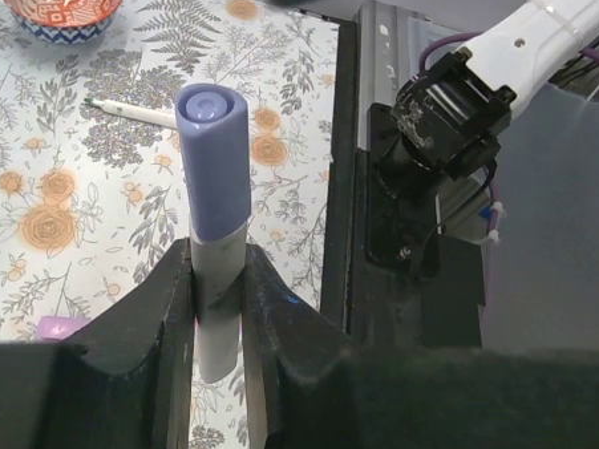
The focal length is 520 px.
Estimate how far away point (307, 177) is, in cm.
51.0
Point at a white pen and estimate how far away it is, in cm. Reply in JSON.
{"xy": [149, 116], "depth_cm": 51.0}
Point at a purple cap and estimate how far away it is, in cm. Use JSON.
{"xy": [211, 113], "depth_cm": 8.4}
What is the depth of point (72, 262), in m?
0.416
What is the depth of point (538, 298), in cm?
48.5
